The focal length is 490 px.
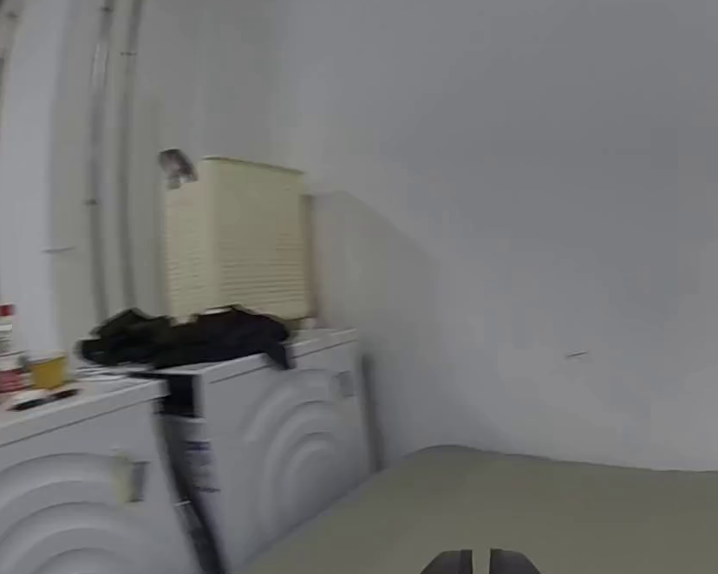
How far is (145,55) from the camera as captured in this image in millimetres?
1787

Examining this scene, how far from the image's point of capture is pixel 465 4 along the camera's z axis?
1270 mm

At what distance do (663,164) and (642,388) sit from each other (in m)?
0.558

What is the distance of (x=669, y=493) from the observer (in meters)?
0.810

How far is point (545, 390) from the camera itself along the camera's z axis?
1187mm

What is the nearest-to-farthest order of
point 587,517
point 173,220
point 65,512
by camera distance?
point 65,512
point 587,517
point 173,220

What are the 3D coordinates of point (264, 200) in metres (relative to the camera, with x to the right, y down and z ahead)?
(-0.268, -0.239, 1.362)

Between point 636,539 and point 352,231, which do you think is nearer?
point 636,539

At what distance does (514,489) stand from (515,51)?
1.114 meters

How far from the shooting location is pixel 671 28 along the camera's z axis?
3.110 ft

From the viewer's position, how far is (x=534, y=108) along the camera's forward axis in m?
1.172

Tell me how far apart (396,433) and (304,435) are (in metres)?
0.440

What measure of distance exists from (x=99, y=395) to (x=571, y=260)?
3.486 feet

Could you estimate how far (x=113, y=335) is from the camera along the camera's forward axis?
3.759 feet

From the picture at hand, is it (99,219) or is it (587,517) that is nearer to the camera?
(587,517)

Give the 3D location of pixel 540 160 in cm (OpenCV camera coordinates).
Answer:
(44.5, -33.1, 116.9)

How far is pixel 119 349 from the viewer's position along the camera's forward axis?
1122 millimetres

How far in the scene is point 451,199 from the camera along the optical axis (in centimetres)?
132.4

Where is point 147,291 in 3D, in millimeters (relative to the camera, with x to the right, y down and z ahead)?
(-800, 0, 1786)

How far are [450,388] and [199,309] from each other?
726mm

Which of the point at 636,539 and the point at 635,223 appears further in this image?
the point at 635,223

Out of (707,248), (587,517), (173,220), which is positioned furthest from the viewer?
(173,220)

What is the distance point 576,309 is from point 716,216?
16.49 inches
